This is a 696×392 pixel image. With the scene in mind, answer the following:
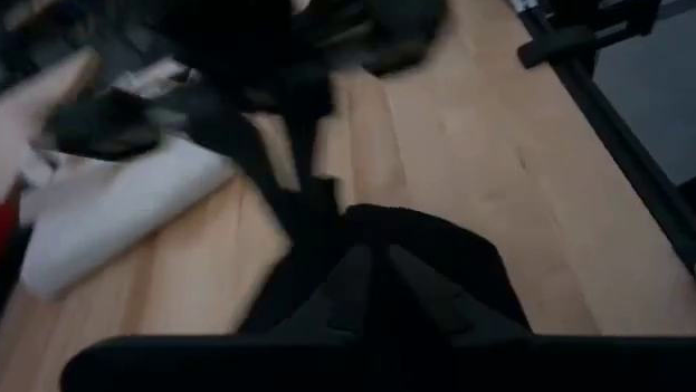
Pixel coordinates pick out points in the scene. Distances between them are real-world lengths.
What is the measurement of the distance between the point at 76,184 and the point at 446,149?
50.8 centimetres

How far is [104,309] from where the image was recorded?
0.404 metres

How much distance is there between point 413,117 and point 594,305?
0.228 metres

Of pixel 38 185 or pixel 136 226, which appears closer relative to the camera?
pixel 136 226

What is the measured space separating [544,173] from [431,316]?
0.858 ft

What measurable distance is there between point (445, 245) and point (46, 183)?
575 mm

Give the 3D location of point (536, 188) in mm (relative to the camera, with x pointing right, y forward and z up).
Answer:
(146, 279, 6)

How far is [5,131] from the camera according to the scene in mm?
756

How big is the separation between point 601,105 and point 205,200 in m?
0.415

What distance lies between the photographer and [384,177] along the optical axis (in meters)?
0.347

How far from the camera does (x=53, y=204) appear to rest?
507mm

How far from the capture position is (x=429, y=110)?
0.369 m

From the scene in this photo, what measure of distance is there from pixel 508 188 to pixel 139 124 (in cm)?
25.8

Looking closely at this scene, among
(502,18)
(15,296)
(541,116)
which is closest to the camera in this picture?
(541,116)

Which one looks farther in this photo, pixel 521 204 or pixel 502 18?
pixel 502 18

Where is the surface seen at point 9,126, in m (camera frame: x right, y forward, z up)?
(-0.718, 0.760, 0.147)

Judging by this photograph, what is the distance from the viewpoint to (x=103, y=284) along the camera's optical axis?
0.429 meters

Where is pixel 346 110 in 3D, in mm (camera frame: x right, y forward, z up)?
(-1, 421, 100)

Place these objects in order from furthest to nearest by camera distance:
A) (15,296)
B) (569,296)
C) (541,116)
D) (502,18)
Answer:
1. (15,296)
2. (502,18)
3. (541,116)
4. (569,296)

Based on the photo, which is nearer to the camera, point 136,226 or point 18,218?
point 136,226

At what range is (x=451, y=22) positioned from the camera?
1.413ft

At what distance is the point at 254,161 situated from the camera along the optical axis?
6.59 inches

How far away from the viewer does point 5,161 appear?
66.0cm
